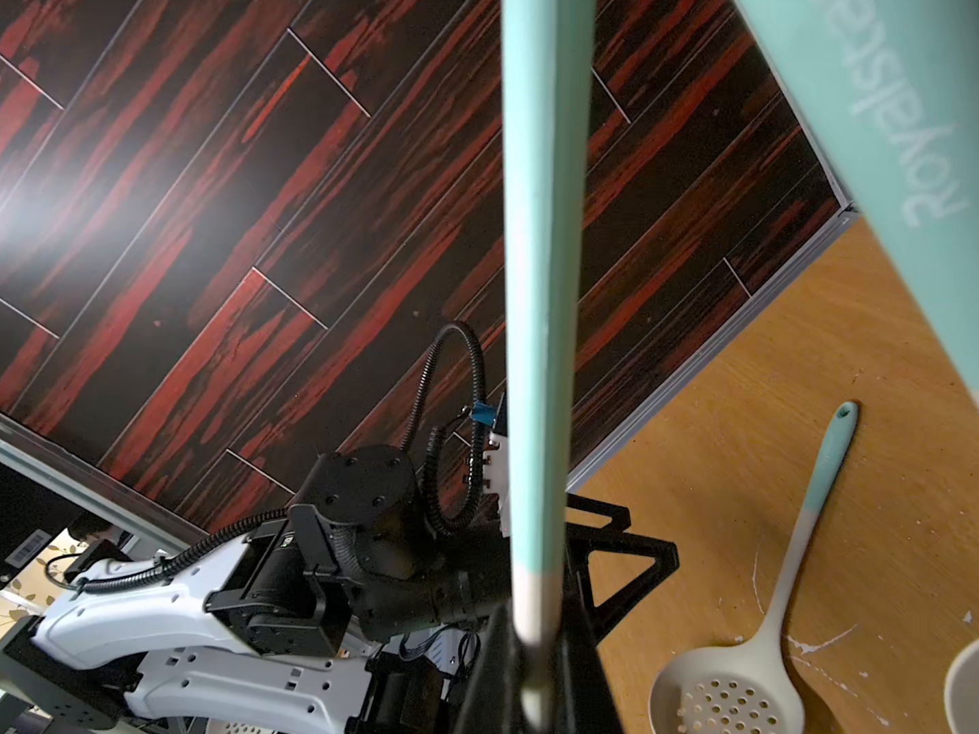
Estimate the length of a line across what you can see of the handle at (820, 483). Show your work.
Actual size ≈ 20.7 cm
Opposite edges: (766, 633), (851, 401)
Size in the image = √((851 − 766)² + (633 − 401)²) = 247 px
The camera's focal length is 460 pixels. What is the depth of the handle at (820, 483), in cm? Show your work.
Distance = focal length × actual size ÷ size in the image = 460 × 20.7 ÷ 247 = 38.6 cm
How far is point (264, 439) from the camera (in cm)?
65.9
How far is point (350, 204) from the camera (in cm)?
56.3
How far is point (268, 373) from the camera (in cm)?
62.5
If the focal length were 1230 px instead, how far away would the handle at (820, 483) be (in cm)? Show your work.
Distance = focal length × actual size ÷ size in the image = 1230 × 20.7 ÷ 247 = 103.1 cm
